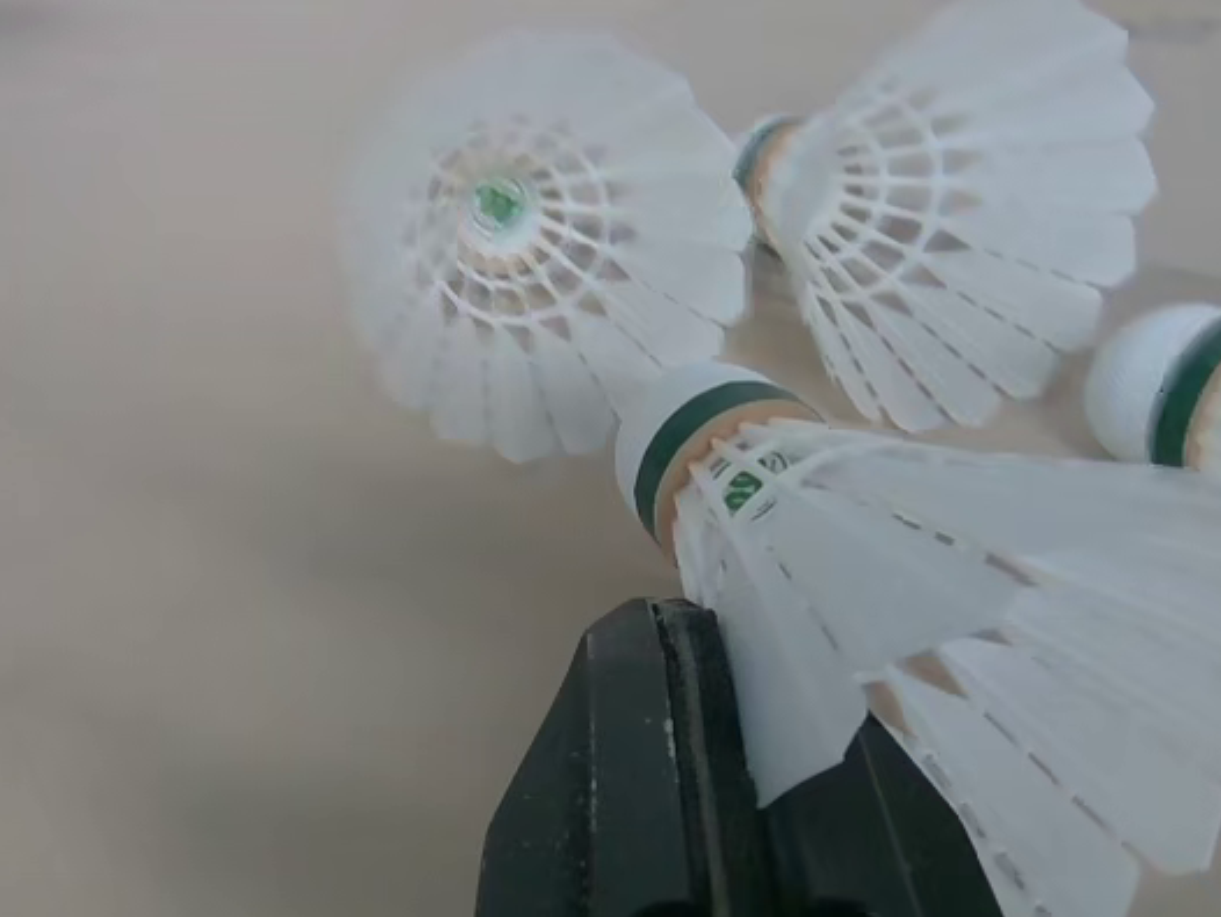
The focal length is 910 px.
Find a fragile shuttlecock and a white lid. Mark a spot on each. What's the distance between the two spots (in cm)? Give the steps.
Fragile shuttlecock: pixel (1205, 388), depth ≈ 13.0 cm
White lid: pixel (1133, 365), depth ≈ 14.0 cm
Offset across the image ≈ 0.7 cm
Depth offset = 14.0 - 13.0 = 1.0 cm
Straight-line distance = √(offset across the image² + depth offset²) = √(0.7² + 1.0²) = 1.2 cm
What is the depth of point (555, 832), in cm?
6.3
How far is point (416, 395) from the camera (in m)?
0.158
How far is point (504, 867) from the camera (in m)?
0.062
